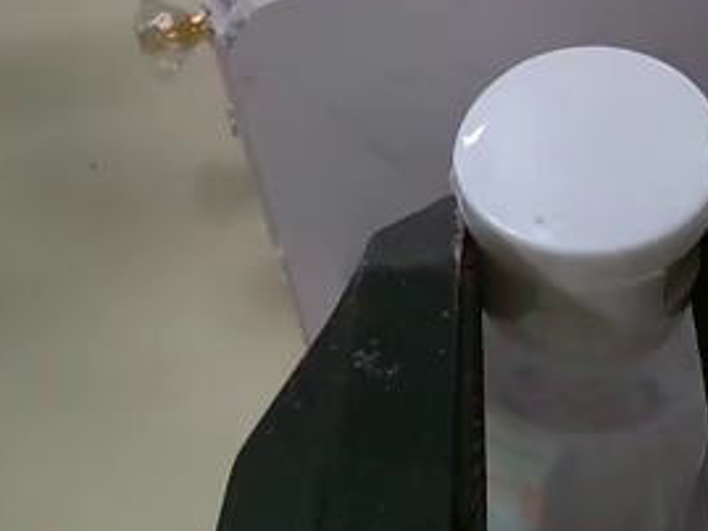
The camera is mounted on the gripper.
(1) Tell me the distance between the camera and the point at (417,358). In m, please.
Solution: 0.071 meters
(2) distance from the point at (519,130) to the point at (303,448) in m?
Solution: 0.037 meters
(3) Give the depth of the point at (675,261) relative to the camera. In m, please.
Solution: 0.084 meters
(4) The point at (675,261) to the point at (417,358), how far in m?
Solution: 0.027 meters
